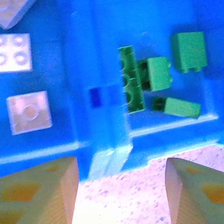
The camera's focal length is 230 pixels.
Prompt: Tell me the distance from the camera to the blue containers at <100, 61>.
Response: approximately 13 cm

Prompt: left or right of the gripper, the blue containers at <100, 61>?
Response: left

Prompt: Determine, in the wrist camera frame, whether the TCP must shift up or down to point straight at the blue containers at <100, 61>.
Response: up

